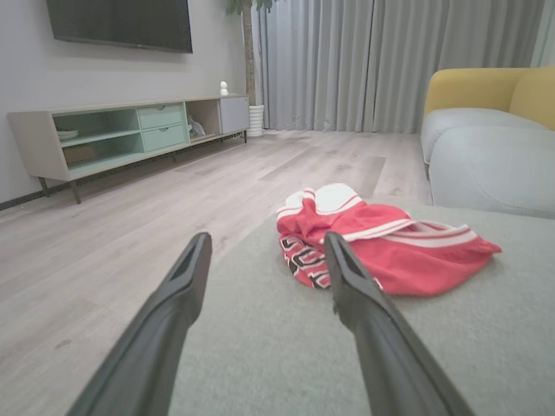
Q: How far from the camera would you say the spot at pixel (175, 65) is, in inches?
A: The depth is 99.3 inches.
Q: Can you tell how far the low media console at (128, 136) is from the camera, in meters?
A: Roughly 1.953 meters from the viewpoint.
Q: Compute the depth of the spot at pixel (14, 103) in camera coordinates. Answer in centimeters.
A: Close to 149.8 centimeters.
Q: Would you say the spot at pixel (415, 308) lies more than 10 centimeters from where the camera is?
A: Yes
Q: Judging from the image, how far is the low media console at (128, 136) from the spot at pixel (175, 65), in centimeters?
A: Around 97.0 centimeters.
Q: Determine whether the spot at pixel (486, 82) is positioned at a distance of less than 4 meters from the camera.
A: Yes
